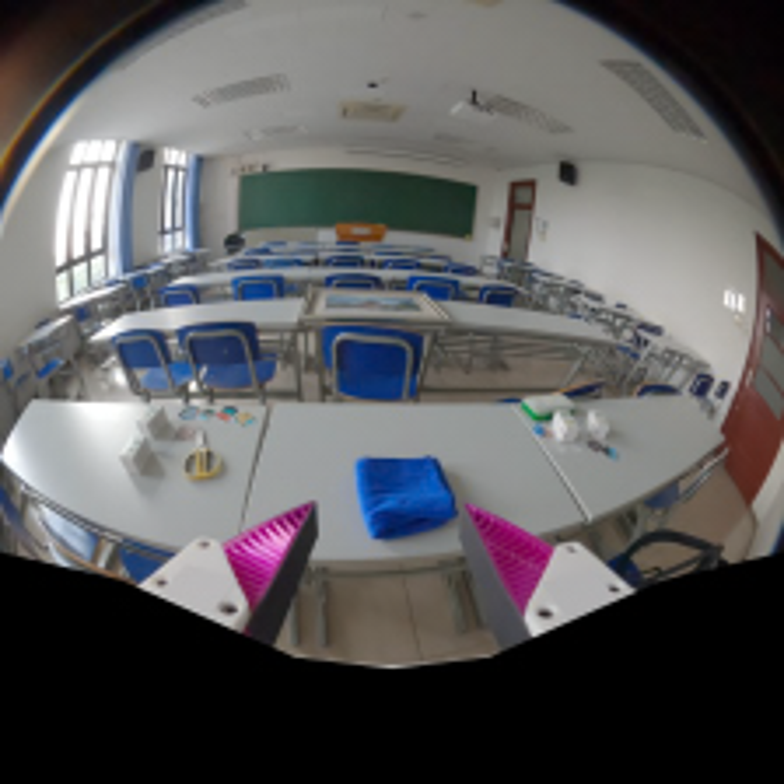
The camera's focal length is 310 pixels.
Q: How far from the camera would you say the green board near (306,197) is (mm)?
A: about 5646 mm
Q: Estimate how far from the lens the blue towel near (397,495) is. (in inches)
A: about 18.4 in
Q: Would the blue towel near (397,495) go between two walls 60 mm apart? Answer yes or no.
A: no
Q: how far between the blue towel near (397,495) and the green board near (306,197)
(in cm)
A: about 711.0 cm
